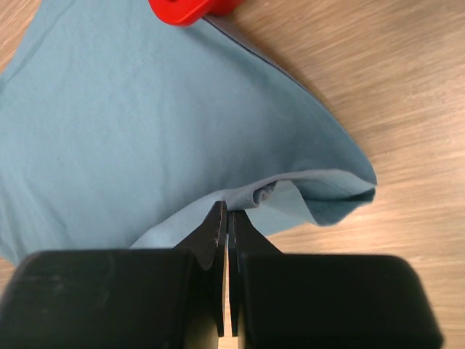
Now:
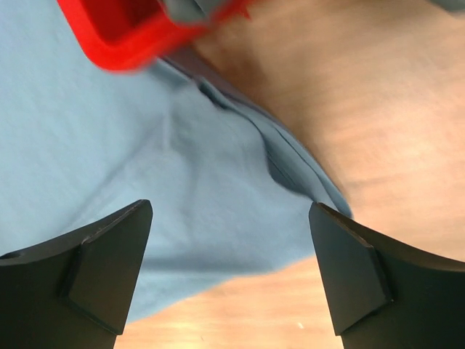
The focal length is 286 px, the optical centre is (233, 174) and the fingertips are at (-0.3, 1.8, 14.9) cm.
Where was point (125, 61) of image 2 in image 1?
[183, 15]
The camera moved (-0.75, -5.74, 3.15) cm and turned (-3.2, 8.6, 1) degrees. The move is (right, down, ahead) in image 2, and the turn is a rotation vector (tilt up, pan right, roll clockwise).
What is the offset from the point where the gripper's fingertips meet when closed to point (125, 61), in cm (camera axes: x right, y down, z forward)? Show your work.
In image 1: (183, 15)
Lens distortion: small
With the camera's turn undone = (183, 15) rotated by (3.2, -8.6, -1) degrees = (131, -12)
Shift in y = -12 − 61 = -73 px
Pixels from centre = -12 − 174 = -186 px
Depth = (focal length × move down − pixels from centre × move ahead) ÷ shift = (286 × (-5.74) − (-186) × 3.15) ÷ (-73) = (-1641.64 − (-585.9)) ÷ (-73) = -1055.74 ÷ (-73) = 14.5 cm
Right of the camera = (x − centre x) × depth ÷ focal length = (125 − 233) × 14.5 ÷ 286 = -5.5 cm
Down from the camera = (y − centre y) × depth ÷ focal length = (61 − 174) × 14.5 ÷ 286 = -5.7 cm
Offset = (right, down, depth) − fingertips = (-5.5, -5.7, 14.5) − (-0.3, 1.8, 14.9) = (-5.2, -7.5, -0.4) cm
Between the fingers? no
